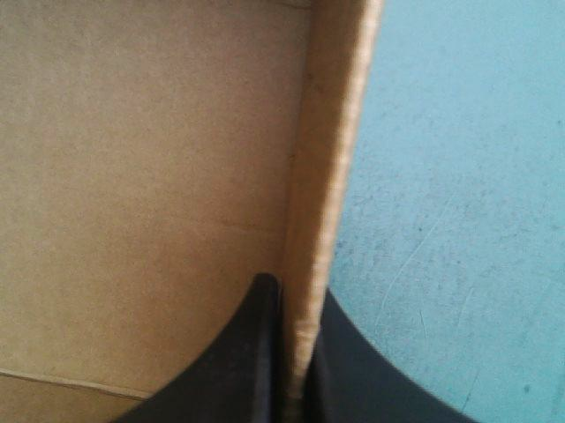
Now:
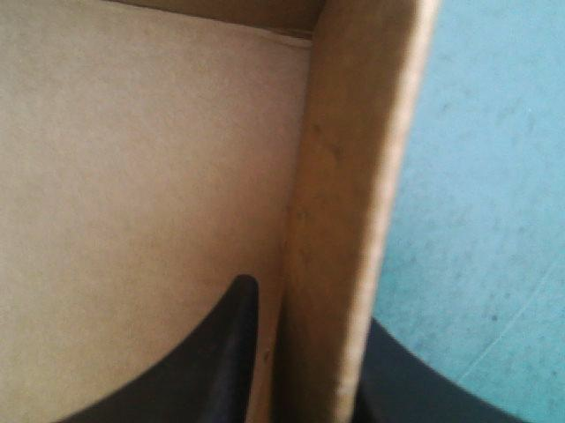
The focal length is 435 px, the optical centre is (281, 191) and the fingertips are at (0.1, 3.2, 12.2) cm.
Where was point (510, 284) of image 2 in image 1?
[427, 209]
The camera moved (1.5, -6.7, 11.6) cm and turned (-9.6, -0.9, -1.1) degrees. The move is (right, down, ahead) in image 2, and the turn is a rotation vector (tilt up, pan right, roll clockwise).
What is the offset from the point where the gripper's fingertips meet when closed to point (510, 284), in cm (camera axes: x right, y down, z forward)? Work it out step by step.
Match in image 1: (427, 209)
Lens distortion: small
With the camera's turn undone = (427, 209) rotated by (9.6, 0.9, 1.1) degrees = (436, 139)
Disparity in y = 139 - 284 = -145 px
Pixels from centre = 139 - 191 = -52 px
Depth = (focal length · move down - pixels from centre · move ahead) / disparity = (435 · (-6.7) - (-52) · 11.6) / (-145) = (-2914.5 - (-603.2)) / (-145) = -2311.3 / (-145) = 15.9 cm
Right of the camera = (x - centre x) · depth / focal length = (510 - 281) · 15.9 / 435 = 8.4 cm
Down from the camera = (y - centre y) · depth / focal length = (284 - 191) · 15.9 / 435 = 3.4 cm
From the fingertips = (right, down, depth) - fingertips = (8.4, 3.4, 15.9) - (0.1, 3.2, 12.2) = (8.3, 0.2, 3.7) cm
Between the fingers? no
